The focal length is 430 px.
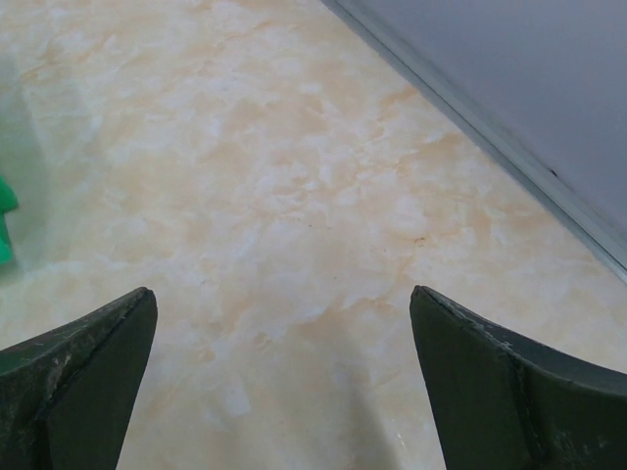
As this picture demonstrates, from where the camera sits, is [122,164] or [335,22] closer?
[122,164]

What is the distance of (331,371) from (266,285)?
0.06m

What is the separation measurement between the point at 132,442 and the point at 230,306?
7.4 cm

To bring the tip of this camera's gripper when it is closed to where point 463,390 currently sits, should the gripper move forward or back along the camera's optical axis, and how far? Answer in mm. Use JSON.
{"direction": "back", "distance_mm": 43}

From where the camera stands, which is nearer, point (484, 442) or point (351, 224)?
point (484, 442)

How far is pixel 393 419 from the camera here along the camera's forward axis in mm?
191

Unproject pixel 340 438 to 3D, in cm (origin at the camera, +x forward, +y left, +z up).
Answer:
(18.6, -1.2, -8.9)

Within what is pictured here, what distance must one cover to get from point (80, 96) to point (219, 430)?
0.25 meters

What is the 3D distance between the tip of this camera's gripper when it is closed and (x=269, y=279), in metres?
0.08

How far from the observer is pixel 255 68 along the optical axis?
12.42 inches

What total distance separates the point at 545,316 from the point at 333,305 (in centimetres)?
10.9

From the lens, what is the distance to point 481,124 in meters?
0.29

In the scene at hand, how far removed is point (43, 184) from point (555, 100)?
0.34m

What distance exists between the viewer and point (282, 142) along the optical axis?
27.7 centimetres

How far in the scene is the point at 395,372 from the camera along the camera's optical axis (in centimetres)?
20.2

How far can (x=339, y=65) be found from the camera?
1.051ft

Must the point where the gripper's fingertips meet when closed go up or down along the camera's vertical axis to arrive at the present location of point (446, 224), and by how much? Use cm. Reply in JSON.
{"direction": "up", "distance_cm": 2.7}

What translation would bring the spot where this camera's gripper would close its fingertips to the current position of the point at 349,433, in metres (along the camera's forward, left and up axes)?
(0.039, -0.026, -0.066)

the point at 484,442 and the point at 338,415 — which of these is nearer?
the point at 484,442

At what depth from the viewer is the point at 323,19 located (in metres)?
0.35

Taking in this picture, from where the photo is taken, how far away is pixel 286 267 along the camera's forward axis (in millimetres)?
229

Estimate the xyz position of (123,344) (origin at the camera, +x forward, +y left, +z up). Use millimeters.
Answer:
(116, 53, -31)

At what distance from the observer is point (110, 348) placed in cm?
10.8

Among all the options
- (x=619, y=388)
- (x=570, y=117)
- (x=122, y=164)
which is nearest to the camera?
(x=619, y=388)

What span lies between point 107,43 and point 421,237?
28.3 centimetres

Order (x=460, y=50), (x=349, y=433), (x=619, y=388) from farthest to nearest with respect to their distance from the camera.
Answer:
(x=460, y=50) → (x=349, y=433) → (x=619, y=388)

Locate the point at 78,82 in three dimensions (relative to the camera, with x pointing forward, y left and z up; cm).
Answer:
(30.1, 17.2, 11.1)
